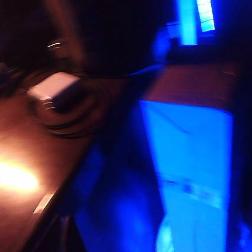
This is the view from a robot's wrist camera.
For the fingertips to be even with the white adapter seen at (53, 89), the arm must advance forty-one centimetres.
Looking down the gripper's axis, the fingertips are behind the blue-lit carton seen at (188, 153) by twenty-six centimetres.
